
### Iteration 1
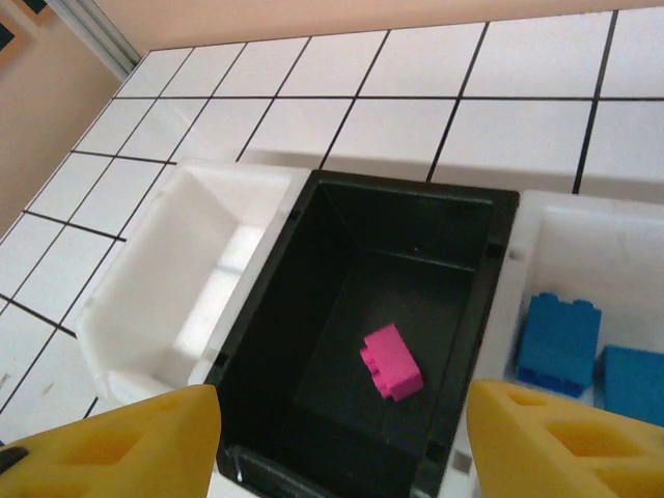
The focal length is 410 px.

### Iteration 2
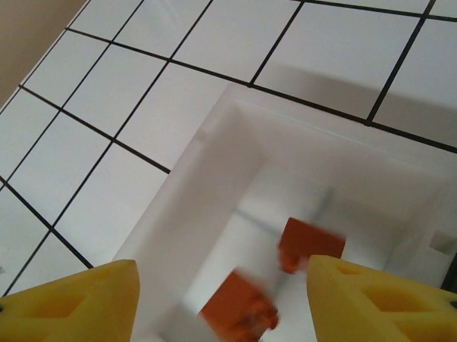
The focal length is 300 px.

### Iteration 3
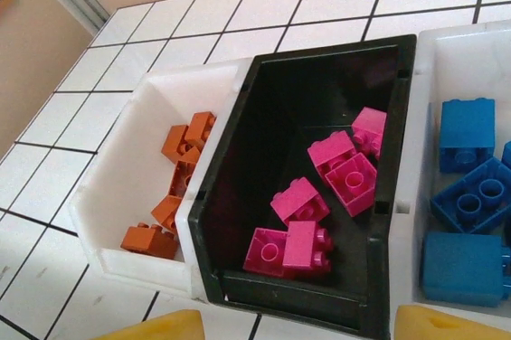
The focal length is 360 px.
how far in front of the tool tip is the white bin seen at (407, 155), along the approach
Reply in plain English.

The white bin seen at (407, 155): 0.106 m.


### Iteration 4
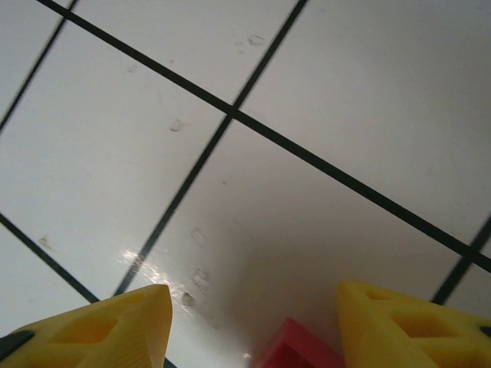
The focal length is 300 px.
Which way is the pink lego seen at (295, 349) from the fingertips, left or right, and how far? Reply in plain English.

Just about 0.015 m to the right.

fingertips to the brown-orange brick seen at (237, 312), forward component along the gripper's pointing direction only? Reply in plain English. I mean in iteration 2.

0.037 m from the fingertips.

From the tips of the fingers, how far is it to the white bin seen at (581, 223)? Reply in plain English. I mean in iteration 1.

Around 0.149 m, I'd say.

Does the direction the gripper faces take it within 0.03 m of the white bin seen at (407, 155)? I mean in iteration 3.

no

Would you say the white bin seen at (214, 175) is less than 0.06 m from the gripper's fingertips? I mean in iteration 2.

no

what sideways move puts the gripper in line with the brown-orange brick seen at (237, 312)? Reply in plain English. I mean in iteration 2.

Maybe 0.010 m to the right.

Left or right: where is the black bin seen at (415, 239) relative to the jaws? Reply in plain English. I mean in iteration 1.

For the black bin seen at (415, 239), it's right.

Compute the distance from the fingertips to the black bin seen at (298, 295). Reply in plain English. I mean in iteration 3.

Around 0.117 m, I'd say.

